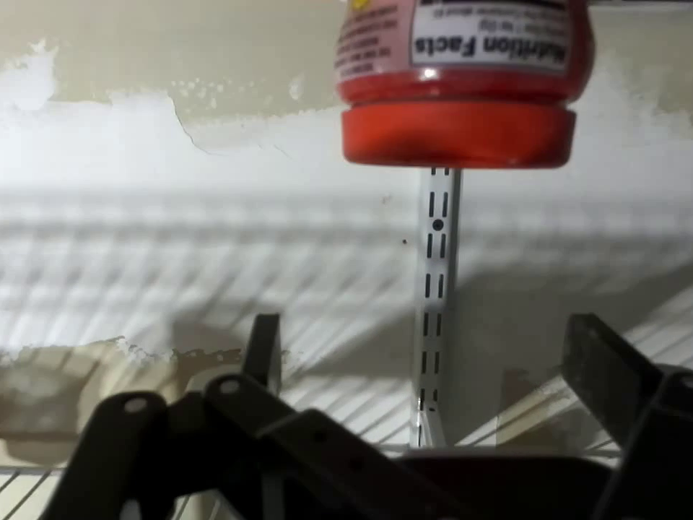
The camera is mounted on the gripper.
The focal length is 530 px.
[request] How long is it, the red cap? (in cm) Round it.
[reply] 6
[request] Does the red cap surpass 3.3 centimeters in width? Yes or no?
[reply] No
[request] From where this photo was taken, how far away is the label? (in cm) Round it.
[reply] 12
